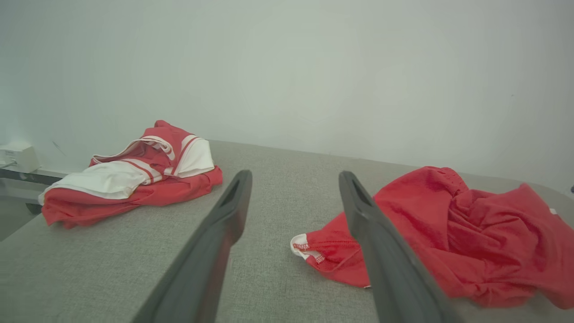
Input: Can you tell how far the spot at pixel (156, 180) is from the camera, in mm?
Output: 293 millimetres
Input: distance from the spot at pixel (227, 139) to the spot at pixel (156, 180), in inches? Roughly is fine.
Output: 16 inches
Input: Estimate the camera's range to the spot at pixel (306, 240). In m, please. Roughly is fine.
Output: 0.23 metres
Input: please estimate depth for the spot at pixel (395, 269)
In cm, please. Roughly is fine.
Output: 6 centimetres
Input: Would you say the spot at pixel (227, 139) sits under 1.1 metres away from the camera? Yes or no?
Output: yes
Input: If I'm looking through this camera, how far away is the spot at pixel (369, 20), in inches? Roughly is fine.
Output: 21 inches
